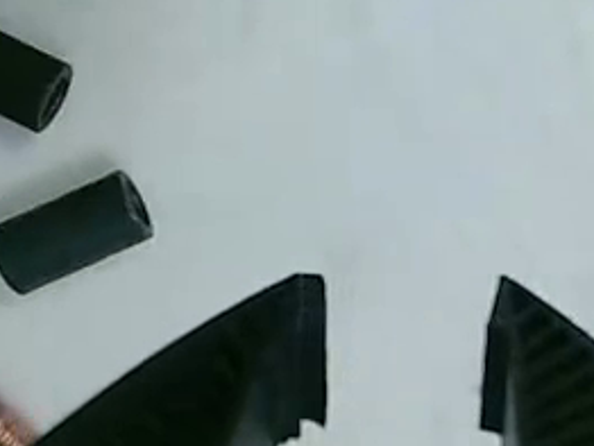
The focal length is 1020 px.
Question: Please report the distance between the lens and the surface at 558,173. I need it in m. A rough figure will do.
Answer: 0.25

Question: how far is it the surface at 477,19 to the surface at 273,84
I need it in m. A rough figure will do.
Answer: 0.05

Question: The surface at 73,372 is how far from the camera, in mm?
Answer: 253

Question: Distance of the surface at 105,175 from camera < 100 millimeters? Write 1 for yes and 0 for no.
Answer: 0

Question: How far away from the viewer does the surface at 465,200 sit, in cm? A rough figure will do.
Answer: 25

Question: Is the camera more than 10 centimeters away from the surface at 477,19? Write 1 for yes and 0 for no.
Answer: 1

